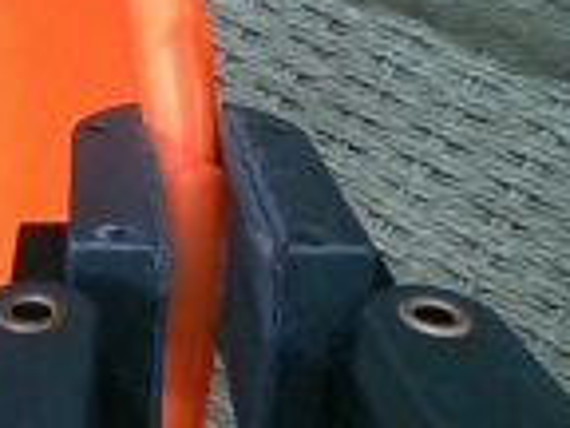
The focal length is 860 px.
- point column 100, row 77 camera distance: 0.184 m
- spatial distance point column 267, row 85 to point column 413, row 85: 0.047 m
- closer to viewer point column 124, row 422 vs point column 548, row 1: point column 124, row 422
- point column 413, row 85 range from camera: 0.290 m
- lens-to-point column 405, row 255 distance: 0.275 m
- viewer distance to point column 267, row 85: 0.293 m
